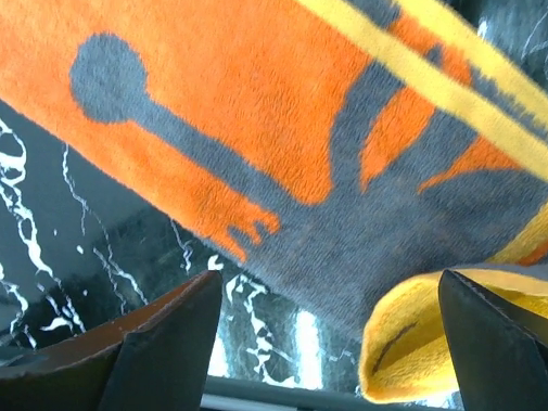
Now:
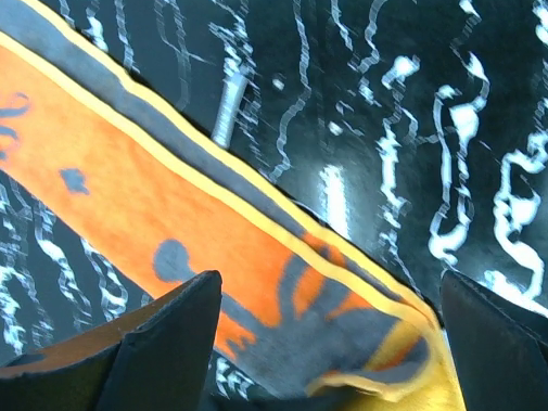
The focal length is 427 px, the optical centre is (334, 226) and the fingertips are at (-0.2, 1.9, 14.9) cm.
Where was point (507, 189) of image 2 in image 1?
out of view
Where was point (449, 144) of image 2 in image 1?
out of view
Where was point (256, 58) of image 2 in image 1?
out of view
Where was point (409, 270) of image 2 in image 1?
out of view
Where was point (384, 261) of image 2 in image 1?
[547, 79]
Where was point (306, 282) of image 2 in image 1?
[392, 120]
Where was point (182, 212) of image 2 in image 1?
out of view
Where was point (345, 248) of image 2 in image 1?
[476, 51]
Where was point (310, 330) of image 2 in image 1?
[384, 209]
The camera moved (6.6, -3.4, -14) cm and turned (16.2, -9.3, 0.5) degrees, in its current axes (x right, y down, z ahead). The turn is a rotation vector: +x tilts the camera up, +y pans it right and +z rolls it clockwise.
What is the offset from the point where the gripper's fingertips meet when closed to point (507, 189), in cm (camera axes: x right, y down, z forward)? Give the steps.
Match in image 1: out of view, so can't triangulate
Estimated depth ≈ 24.8 cm
Right of the camera = (x - centre x) * depth / focal length = (507 - 334) * 24.8 / 427 = 10.0 cm
Down from the camera = (y - centre y) * depth / focal length = (189 - 226) * 24.8 / 427 = -2.1 cm
Offset = (right, down, depth) - fingertips = (10.0, -2.1, 24.8) - (-0.2, 1.9, 14.9) = (10.2, -4.0, 9.9) cm
Is that point where the fingertips would close? no
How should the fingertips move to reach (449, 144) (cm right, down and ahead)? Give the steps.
Match in image 1: out of view, so can't triangulate
Estimated depth ≈ 25.3 cm
Right of the camera = (x - centre x) * depth / focal length = (449 - 334) * 25.3 / 427 = 6.8 cm
Down from the camera = (y - centre y) * depth / focal length = (144 - 226) * 25.3 / 427 = -4.9 cm
Offset = (right, down, depth) - fingertips = (6.8, -4.9, 25.3) - (-0.2, 1.9, 14.9) = (7.0, -6.8, 10.4) cm
Is that point where the fingertips would close? no
